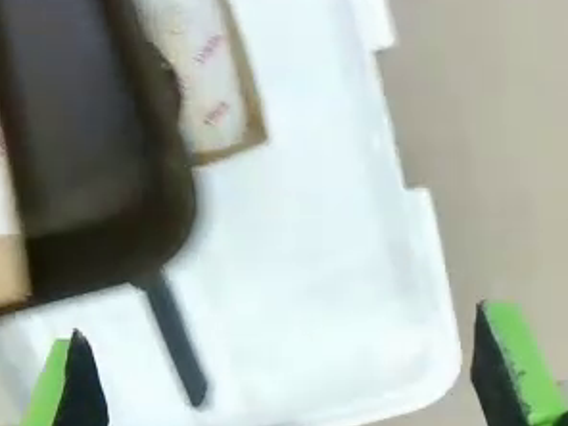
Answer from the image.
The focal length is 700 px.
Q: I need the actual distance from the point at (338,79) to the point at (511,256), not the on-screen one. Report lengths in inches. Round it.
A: It comes to 8 in.
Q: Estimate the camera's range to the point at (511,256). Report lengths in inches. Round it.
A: Around 20 in.
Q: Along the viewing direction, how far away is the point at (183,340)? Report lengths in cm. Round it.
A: The depth is 29 cm.
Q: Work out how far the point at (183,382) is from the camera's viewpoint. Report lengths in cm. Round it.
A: Somewhere near 29 cm.
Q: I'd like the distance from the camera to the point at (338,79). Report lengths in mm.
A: Its depth is about 438 mm.
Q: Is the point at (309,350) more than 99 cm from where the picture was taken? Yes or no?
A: no
